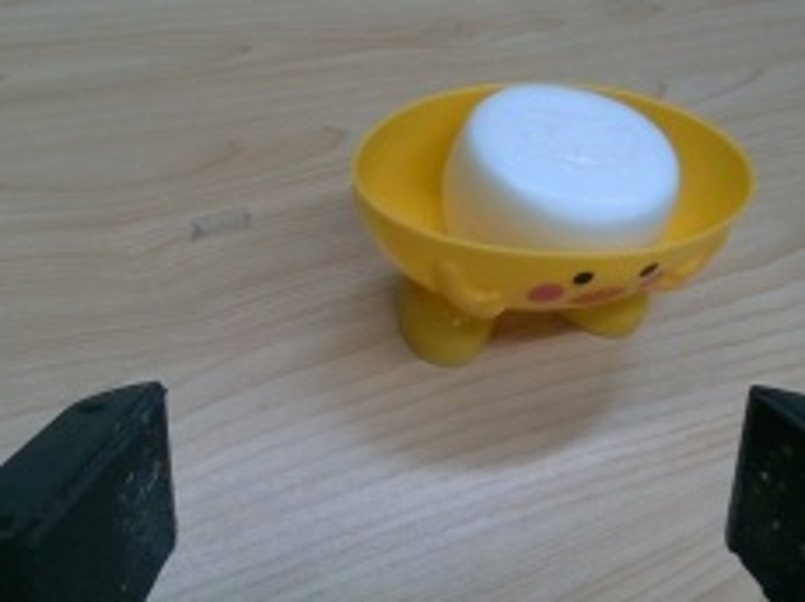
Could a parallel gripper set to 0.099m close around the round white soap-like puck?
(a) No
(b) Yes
(b) Yes
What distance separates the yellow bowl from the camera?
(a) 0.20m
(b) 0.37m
(a) 0.20m
